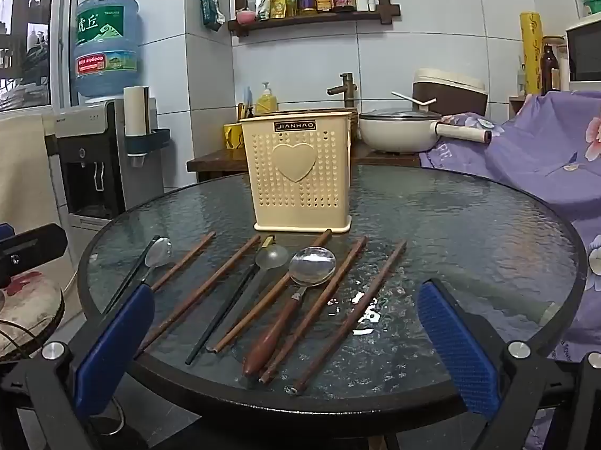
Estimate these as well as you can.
Would a ruler show the cream perforated utensil holder near (298, 153) as wider than 0.3 meters?
no
Please report the distance between the lens and the cream perforated utensil holder near (298, 153). Tell me briefly.
About 0.42 meters from the camera.
Please report the distance between the lens and the brown wooden chopstick near (347, 325). Tell me briefly.
Approximately 0.24 meters.
